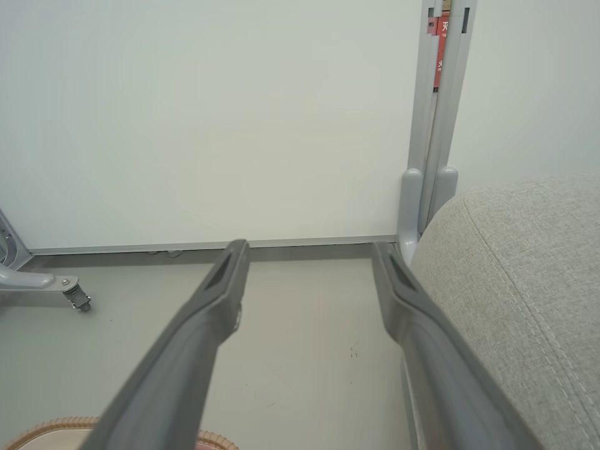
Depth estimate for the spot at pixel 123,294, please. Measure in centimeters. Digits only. 71.9
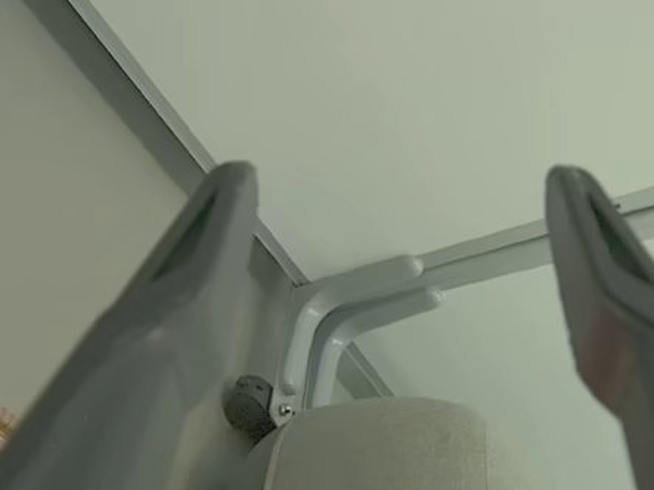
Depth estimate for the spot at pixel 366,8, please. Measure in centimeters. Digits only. 69.4
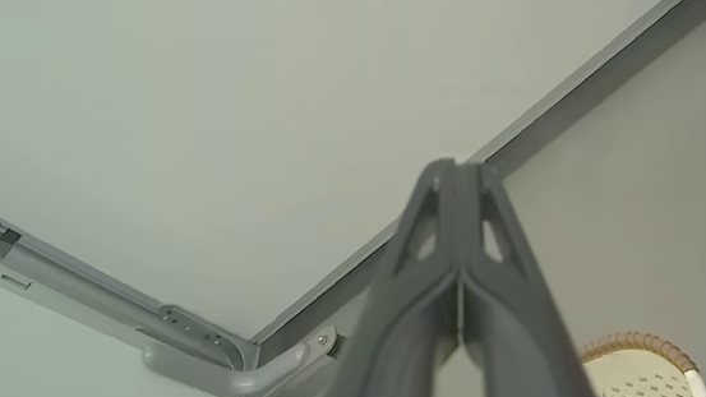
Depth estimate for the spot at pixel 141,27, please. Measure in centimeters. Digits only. 78.6
